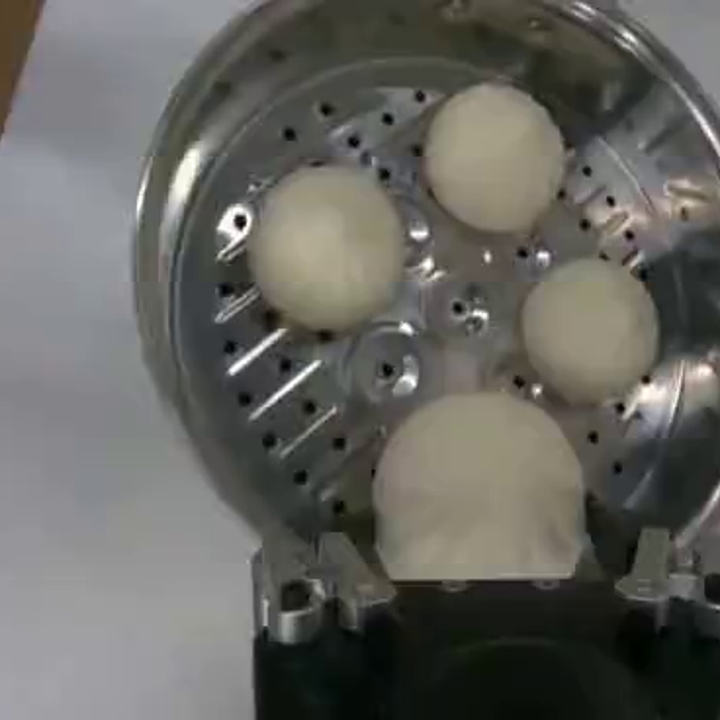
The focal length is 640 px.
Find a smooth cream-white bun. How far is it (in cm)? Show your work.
Location: (325, 241)
Edge pixels: (325, 167), (325, 329)
Size in pixels = 329 - 167 = 162 px
Actual size ~ 7.4 cm
Distance = focal length * actual size / size in pixels = 640 * 7.4 / 162 = 29.2 cm
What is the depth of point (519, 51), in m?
0.344
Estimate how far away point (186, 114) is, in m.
0.244
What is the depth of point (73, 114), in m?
0.445
